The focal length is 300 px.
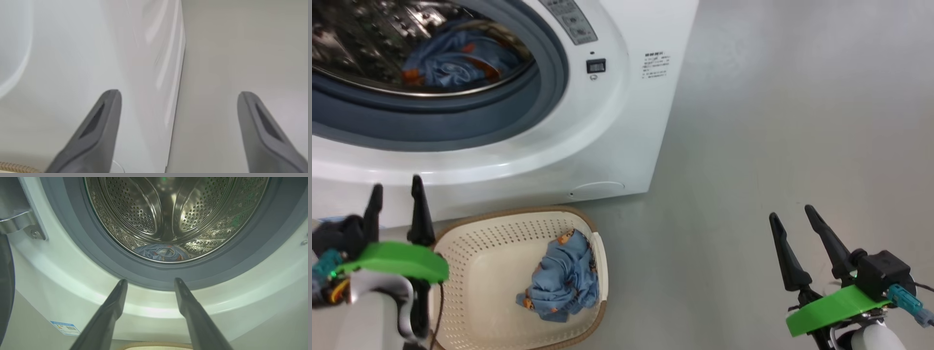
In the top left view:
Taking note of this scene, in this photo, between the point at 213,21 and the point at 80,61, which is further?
the point at 213,21

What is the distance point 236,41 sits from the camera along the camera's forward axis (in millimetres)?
752

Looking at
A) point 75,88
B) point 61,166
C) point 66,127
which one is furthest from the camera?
point 66,127

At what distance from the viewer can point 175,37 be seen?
0.590 meters

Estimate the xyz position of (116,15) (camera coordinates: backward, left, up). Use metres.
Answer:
(-0.281, 0.036, 0.069)

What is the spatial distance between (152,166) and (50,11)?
0.269 m

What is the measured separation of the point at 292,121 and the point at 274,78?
0.123 m

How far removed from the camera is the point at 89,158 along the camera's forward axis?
0.243 feet

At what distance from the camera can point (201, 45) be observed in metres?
0.762

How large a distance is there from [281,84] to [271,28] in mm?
216

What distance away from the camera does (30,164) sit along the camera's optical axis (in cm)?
49.2

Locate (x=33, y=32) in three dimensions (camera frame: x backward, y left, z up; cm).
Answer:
(-29.3, 12.0, 5.5)

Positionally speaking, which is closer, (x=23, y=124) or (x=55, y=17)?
(x=55, y=17)

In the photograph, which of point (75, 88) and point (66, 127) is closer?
point (75, 88)

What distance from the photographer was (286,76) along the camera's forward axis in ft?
2.079

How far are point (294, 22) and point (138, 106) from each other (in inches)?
24.05

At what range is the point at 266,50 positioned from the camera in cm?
71.1

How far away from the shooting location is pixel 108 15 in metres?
0.266

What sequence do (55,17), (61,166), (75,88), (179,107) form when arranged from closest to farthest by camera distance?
1. (61,166)
2. (55,17)
3. (75,88)
4. (179,107)

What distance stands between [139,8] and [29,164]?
31.4cm

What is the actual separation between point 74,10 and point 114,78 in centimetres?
8.7

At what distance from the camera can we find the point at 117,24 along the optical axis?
0.285 metres

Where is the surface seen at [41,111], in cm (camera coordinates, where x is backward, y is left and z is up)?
(-38.4, 14.2, -3.1)
